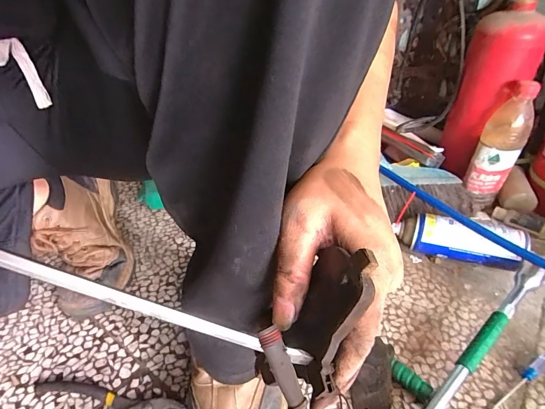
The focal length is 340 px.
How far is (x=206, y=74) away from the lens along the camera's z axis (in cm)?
16.1

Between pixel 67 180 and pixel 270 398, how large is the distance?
0.401 meters

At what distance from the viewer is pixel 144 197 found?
2.282ft

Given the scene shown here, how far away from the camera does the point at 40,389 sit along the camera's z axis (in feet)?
1.317

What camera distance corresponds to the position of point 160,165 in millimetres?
228

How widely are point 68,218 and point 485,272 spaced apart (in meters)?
0.627

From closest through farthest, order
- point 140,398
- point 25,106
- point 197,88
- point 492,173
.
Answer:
point 197,88
point 25,106
point 140,398
point 492,173

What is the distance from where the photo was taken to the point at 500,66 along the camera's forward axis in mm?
565

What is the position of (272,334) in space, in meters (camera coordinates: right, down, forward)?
(0.000, 0.051, 0.127)

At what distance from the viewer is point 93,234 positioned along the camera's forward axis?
49.6 centimetres

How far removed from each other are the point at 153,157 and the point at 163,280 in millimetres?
368

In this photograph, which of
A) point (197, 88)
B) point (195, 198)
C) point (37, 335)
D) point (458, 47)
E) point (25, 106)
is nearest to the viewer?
point (197, 88)

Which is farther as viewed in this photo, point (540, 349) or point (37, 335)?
point (37, 335)

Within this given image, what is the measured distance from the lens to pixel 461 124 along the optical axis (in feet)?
2.075

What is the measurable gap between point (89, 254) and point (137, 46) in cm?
42.6

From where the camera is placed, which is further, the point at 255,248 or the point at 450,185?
the point at 450,185

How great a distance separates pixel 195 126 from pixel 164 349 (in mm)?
359

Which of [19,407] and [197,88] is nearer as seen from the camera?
[197,88]

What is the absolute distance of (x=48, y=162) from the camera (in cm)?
37.9

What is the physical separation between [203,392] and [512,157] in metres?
0.606

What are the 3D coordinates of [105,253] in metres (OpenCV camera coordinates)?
(-0.252, 0.077, 0.506)

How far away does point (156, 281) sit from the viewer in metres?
0.538

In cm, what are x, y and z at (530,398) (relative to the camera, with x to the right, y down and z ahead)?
(29.7, 22.4, 36.0)
